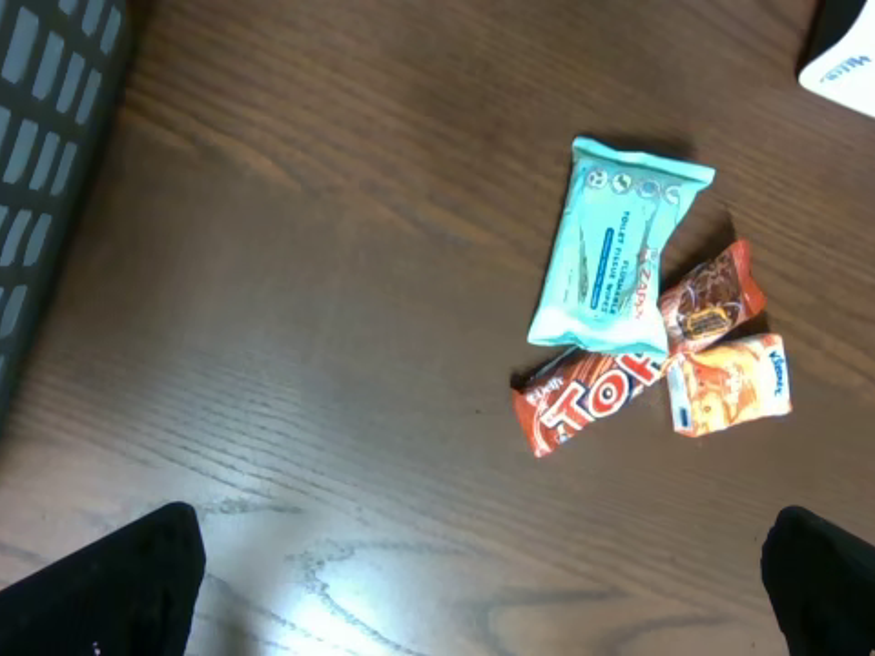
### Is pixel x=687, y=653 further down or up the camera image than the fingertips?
Down

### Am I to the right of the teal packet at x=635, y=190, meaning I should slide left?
No

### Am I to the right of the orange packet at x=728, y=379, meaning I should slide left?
No

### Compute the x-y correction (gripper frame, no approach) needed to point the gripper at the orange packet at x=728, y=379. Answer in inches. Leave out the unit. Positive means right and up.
[6.2, -4.7]

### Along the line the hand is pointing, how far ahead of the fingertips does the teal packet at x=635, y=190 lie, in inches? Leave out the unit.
10.9

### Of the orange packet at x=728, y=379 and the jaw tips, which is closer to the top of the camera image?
The orange packet at x=728, y=379

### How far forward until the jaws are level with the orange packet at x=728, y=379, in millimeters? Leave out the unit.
249

